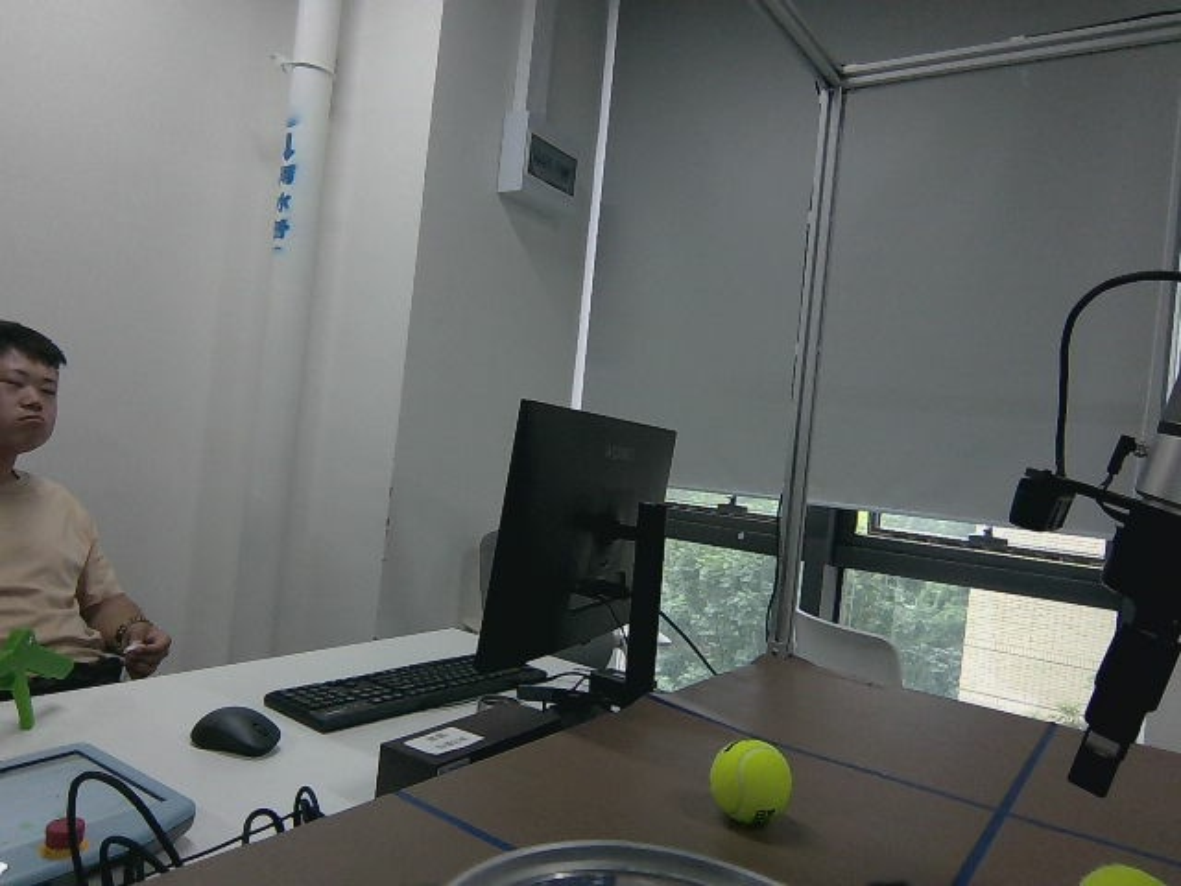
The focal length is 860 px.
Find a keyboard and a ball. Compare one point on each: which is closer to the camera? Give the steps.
Keyboard: at (329, 706), depth ≈ 114.9 cm
Ball: at (748, 774), depth ≈ 71.0 cm
Depths: 71.0 < 114.9
Closer: ball
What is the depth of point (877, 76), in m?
1.249
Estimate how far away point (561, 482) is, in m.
1.057
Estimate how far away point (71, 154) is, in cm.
202.4
